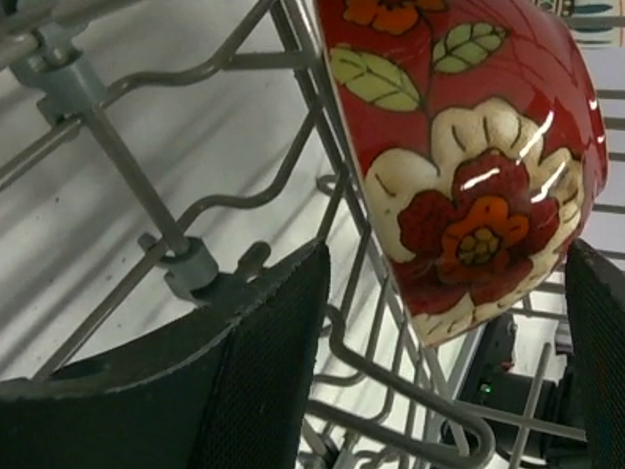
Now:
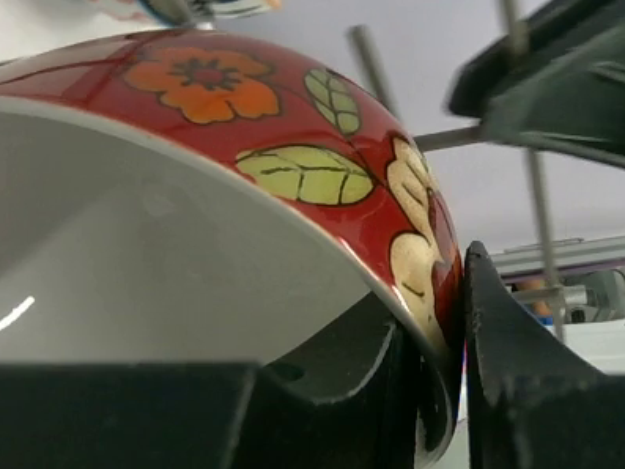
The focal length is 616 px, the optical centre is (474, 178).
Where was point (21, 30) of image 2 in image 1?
hidden
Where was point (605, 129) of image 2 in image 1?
moved
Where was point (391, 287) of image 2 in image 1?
moved
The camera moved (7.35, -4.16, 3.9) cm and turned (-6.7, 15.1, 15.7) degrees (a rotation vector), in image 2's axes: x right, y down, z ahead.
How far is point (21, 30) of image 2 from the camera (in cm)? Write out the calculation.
In image 1: hidden, so can't triangulate
Depth by eye ≈ 30.1 cm
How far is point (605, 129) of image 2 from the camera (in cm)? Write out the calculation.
In image 1: it moved, so can't triangulate
Depth by eye ≈ 18.0 cm
